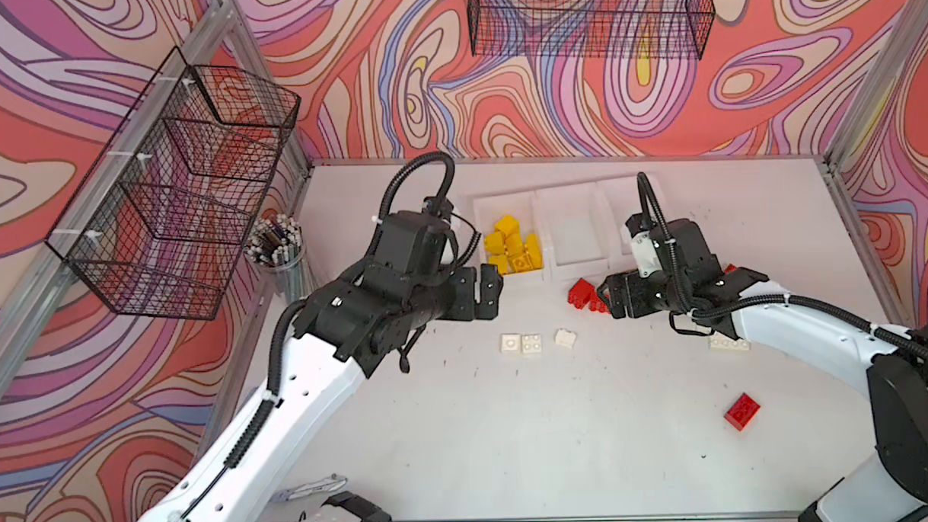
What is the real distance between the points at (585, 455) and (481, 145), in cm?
70.1
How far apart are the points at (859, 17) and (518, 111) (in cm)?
67.8
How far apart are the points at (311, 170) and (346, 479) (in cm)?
69.6
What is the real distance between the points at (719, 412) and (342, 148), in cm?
94.8
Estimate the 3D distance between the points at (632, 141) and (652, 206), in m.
0.585
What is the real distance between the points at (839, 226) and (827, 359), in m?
0.692
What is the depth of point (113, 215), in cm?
67.8
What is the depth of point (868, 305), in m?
1.025
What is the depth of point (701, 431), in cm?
86.4
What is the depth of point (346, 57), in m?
1.090
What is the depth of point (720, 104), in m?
1.194
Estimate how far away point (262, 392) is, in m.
0.453
